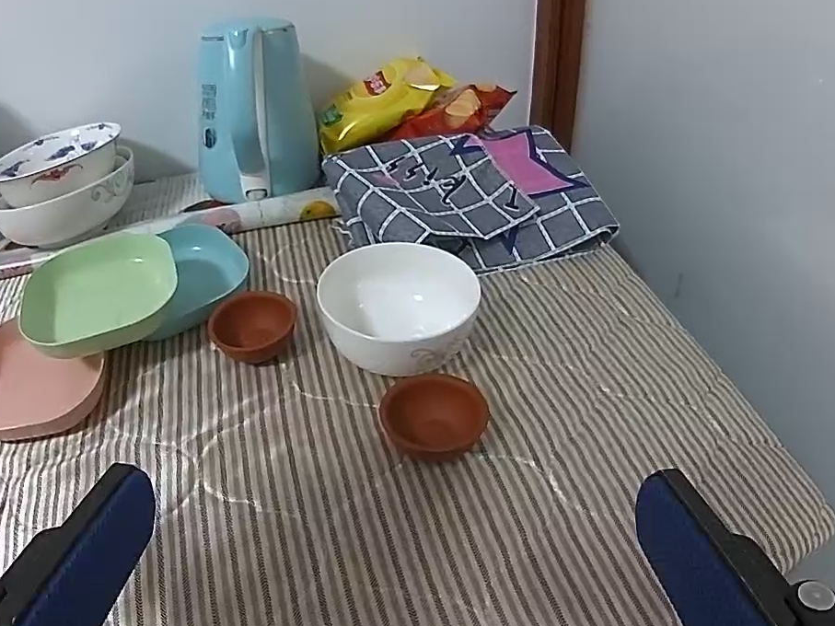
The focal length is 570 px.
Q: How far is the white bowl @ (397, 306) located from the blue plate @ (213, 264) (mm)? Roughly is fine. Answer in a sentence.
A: The distance separating the white bowl @ (397, 306) and the blue plate @ (213, 264) is roughly 199 mm.
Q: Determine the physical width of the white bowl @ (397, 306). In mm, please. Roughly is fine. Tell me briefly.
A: The white bowl @ (397, 306) is approximately 118 mm in width.
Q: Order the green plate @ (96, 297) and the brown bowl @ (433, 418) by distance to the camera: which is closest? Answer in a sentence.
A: Between the green plate @ (96, 297) and the brown bowl @ (433, 418), the lens is nearest to the brown bowl.
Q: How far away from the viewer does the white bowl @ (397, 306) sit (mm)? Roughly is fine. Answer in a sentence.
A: In this image, the depth of the white bowl @ (397, 306) is roughly 469 mm.
